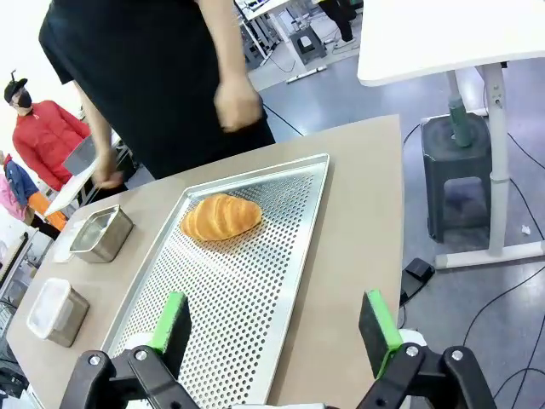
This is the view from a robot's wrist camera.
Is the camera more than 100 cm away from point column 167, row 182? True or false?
False.
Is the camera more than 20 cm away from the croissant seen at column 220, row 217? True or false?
True.
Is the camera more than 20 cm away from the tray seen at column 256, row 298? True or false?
True.
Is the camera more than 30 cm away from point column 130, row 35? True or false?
True.
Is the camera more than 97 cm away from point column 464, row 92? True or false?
True.
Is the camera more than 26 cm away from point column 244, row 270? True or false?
True.
